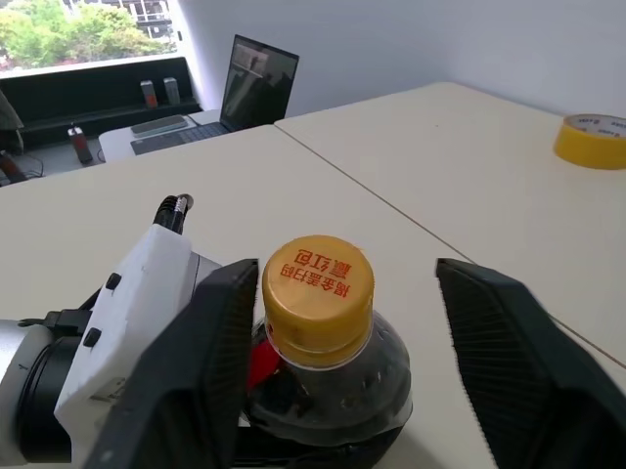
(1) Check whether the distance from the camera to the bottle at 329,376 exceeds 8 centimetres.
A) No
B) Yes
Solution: B
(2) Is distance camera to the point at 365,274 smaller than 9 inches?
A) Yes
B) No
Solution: A
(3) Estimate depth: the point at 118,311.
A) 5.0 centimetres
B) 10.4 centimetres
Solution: B
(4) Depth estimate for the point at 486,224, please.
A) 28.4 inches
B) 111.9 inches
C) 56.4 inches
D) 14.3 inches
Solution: D
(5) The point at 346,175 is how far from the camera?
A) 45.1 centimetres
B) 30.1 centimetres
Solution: A
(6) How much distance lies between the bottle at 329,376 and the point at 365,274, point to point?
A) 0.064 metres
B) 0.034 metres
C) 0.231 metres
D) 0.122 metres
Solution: B
